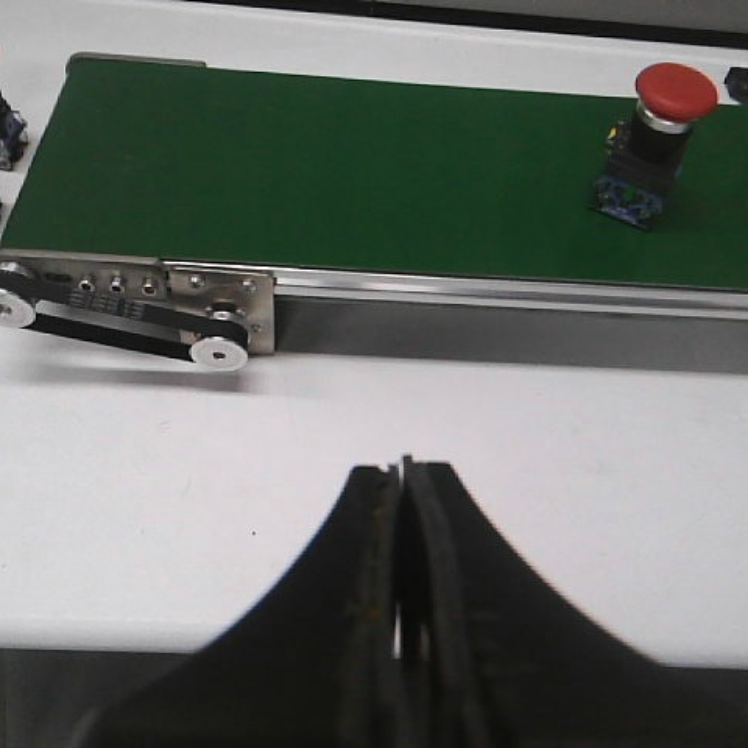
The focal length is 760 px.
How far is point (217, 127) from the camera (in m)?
0.42
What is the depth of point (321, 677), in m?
0.06
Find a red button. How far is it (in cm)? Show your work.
Position in the image: (673, 92)
Edges: (638, 92), (717, 92)
Size in pixels = 717 − 638 = 79 px
Physical size ≈ 3.7 cm
Distance from the camera = focal length × physical size / size in pixels = 760 × 3.7 / 79 = 35.6 cm
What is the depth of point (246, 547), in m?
0.35
